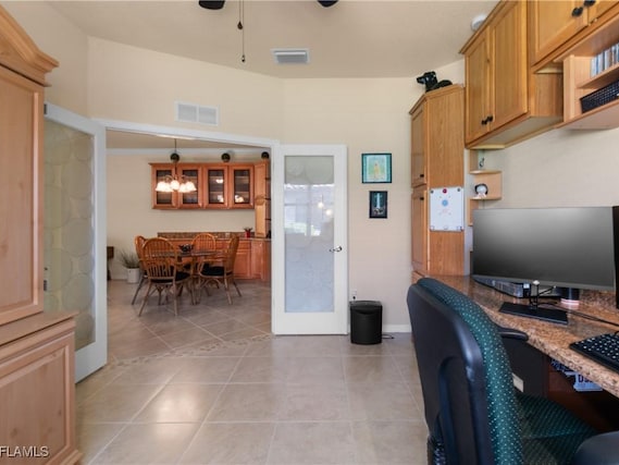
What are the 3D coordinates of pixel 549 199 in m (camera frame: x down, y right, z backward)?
(-0.21, 1.53, -1.95)

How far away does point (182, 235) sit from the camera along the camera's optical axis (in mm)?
6759

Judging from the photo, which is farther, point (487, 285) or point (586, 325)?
point (487, 285)

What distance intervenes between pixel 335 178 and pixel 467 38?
5.50ft

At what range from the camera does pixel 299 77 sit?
11.2 feet

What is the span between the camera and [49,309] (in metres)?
2.33

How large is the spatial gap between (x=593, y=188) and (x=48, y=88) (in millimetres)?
3567

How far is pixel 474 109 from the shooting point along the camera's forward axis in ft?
7.74

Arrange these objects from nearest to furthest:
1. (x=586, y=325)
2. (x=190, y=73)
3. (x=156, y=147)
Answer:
1. (x=586, y=325)
2. (x=190, y=73)
3. (x=156, y=147)

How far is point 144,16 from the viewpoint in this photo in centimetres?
242

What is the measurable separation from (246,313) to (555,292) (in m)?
3.56

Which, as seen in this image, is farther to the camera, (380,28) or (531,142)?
(380,28)

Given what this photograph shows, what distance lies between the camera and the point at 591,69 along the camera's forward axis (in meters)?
1.45

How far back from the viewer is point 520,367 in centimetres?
173

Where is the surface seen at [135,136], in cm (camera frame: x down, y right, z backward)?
(-174, -314, -585)

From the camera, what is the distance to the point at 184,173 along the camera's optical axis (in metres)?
6.55

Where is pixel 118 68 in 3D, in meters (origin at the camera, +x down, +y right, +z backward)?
(-1.42, -1.65, -2.79)

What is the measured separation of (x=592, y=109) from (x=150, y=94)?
10.5 feet

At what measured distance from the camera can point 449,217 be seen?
8.67 feet

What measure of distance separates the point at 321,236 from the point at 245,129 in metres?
1.39

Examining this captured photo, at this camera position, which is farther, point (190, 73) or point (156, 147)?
point (156, 147)

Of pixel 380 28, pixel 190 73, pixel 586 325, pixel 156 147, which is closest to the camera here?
pixel 586 325

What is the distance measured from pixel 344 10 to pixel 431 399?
252 centimetres
